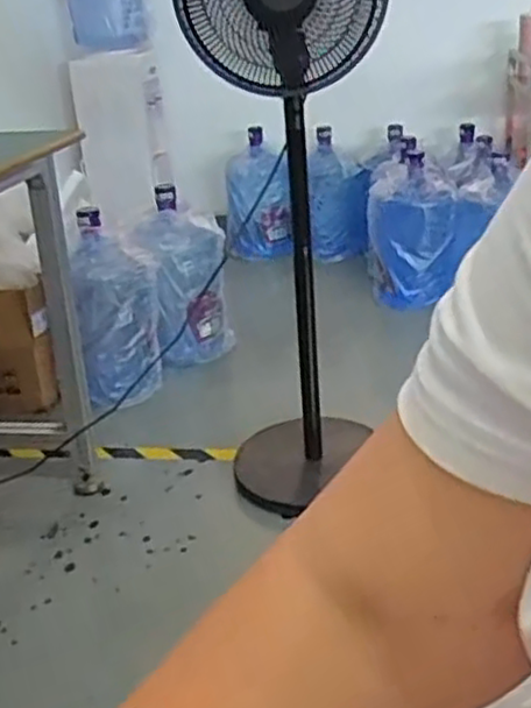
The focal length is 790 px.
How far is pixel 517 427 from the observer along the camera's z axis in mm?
215

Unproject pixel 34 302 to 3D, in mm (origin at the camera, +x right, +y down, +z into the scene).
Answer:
(-590, -135, 2060)

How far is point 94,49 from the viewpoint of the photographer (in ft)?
8.534

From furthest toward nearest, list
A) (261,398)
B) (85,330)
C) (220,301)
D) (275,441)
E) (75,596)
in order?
1. (261,398)
2. (220,301)
3. (85,330)
4. (275,441)
5. (75,596)

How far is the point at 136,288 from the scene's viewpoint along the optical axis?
1.938 metres

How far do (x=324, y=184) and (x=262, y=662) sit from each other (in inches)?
102.56

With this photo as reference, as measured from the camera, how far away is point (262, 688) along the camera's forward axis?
0.935 feet

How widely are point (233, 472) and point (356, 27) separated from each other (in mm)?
910

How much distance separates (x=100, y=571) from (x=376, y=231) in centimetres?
133.2

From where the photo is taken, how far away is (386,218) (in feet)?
7.444

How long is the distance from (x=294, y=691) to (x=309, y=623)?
0.024m

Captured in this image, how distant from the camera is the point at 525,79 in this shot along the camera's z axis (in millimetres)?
2416

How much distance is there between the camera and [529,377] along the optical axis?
0.675ft

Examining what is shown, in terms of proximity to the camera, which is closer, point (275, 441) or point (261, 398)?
point (275, 441)

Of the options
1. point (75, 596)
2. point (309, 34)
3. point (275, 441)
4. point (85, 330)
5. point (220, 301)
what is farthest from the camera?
point (220, 301)

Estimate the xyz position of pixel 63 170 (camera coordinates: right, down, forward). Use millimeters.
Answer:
(-523, -476, 2052)

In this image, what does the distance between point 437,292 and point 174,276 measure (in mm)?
815

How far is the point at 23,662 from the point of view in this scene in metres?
1.302

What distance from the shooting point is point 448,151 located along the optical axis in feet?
9.265

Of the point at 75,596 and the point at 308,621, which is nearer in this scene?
the point at 308,621

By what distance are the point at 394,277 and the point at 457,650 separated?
2.185 meters

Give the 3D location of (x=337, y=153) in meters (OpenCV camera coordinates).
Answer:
(0.260, -0.731, 2.823)

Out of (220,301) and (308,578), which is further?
(220,301)
